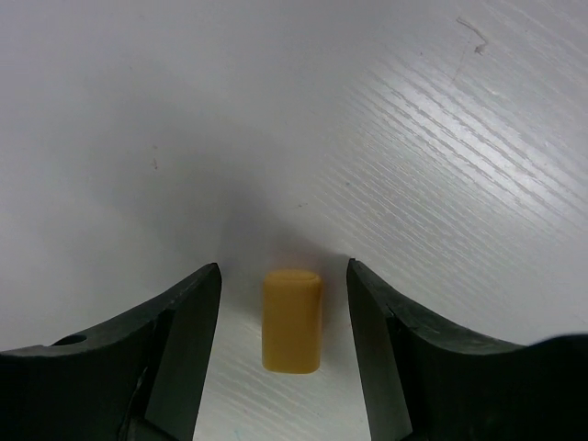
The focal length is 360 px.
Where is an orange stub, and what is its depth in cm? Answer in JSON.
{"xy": [292, 291], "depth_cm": 13.8}
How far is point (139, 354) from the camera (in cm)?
7.3
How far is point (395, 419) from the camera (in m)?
0.078
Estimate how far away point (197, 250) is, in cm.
15.3
